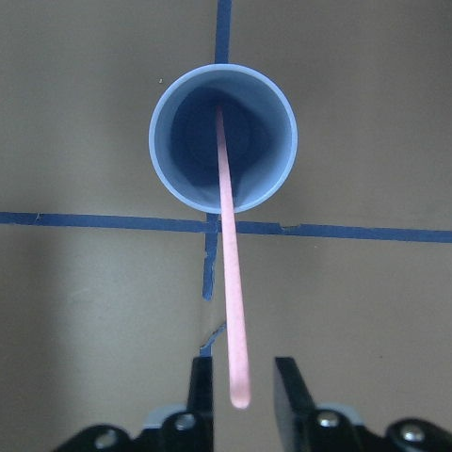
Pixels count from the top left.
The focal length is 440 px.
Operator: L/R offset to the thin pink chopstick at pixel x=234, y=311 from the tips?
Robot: Left 3 mm
